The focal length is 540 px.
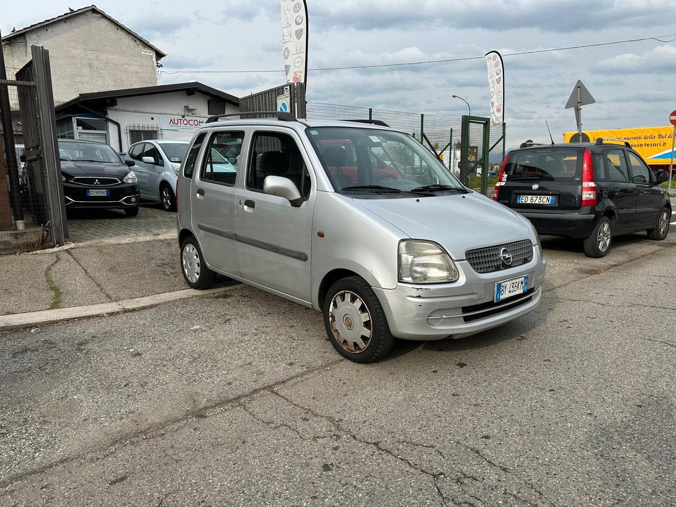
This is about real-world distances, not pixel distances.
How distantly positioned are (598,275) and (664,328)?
2.27 m

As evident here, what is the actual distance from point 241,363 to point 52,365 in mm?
1423

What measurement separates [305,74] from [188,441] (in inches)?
291

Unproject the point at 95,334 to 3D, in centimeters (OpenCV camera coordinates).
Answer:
(-213, 71, 471)

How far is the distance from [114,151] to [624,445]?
37.2 ft

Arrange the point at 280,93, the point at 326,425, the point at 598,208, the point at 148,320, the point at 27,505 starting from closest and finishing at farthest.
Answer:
1. the point at 27,505
2. the point at 326,425
3. the point at 148,320
4. the point at 598,208
5. the point at 280,93

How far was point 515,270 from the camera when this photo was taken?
3965 mm

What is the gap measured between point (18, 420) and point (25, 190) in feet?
19.7

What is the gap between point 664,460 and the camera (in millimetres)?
2719

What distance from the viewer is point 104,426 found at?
3.12m

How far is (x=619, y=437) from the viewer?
295cm

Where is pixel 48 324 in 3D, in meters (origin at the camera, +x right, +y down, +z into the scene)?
(-2.70, 0.66, 5.00)

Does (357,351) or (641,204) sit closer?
(357,351)

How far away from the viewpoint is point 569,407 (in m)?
3.30

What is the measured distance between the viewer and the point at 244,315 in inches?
205

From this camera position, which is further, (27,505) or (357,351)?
(357,351)

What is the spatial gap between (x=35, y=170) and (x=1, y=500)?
260 inches

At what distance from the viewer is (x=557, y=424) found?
3.09 metres

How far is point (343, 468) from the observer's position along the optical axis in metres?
2.67

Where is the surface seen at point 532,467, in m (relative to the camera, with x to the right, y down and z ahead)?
(0.97, 1.07, 2.67)

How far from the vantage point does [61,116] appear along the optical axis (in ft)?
68.0

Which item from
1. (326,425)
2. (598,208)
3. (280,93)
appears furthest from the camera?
(280,93)

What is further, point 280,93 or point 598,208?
point 280,93
